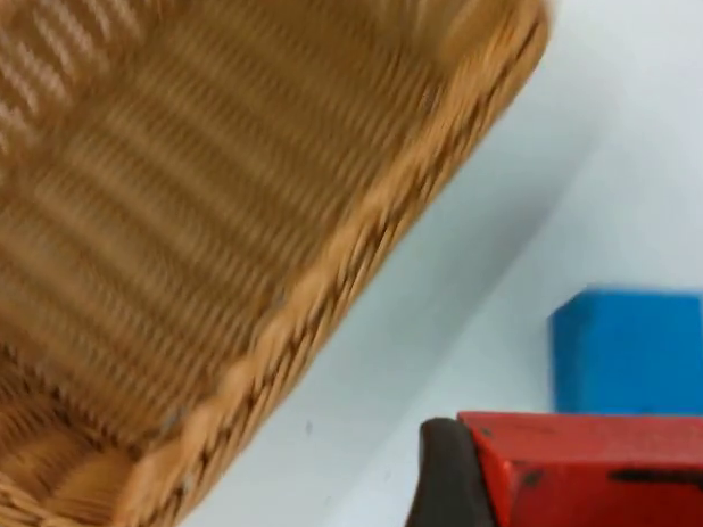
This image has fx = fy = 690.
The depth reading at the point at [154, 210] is 32.1 cm.
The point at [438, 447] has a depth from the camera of 10.3 cm.
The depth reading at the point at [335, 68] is 34.4 cm.
